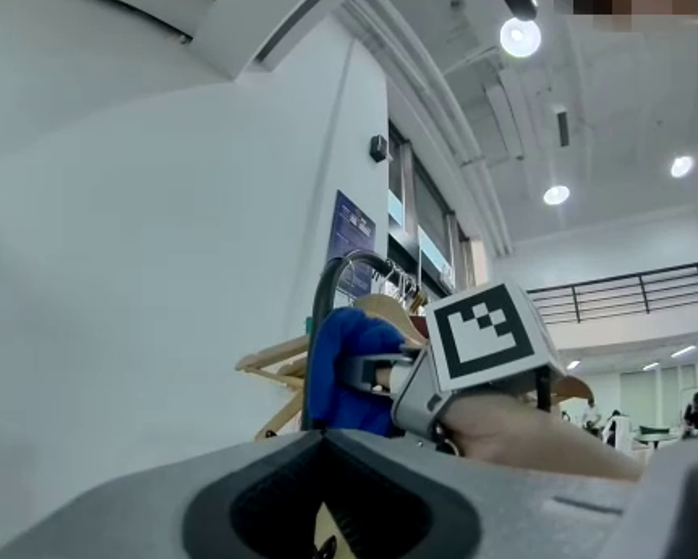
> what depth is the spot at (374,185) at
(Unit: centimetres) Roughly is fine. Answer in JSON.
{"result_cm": 143}
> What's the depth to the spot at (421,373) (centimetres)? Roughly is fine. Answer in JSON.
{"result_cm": 15}
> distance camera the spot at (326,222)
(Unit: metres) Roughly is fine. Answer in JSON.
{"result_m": 1.00}
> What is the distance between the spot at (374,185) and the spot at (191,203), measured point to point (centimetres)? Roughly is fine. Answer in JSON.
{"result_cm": 108}
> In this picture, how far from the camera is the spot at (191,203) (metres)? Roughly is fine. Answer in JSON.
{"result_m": 0.59}
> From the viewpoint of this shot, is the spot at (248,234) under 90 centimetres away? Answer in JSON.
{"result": true}
